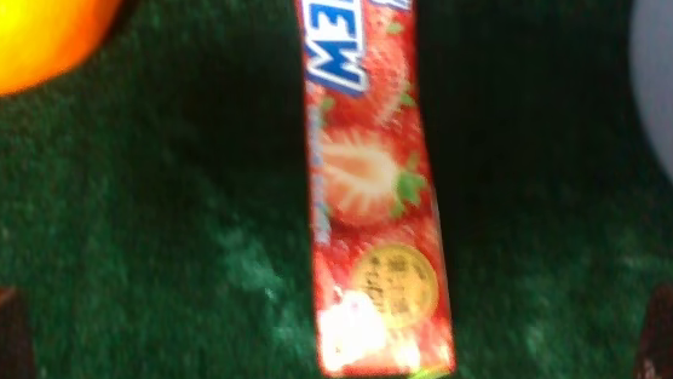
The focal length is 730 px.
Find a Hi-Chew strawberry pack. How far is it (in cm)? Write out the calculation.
Position in the image: (364, 130)
Opposite edges: (306, 128), (420, 119)
Apparent size = √((420 − 306)² + (128 − 119)²) = 114 px
Physical size ≈ 2.5 cm
Distance from the camera = focal length × physical size ÷ apparent size = 730 × 2.5 ÷ 114 = 16.0 cm
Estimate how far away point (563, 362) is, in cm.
17.9
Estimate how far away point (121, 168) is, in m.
0.188
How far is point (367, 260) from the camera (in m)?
0.161
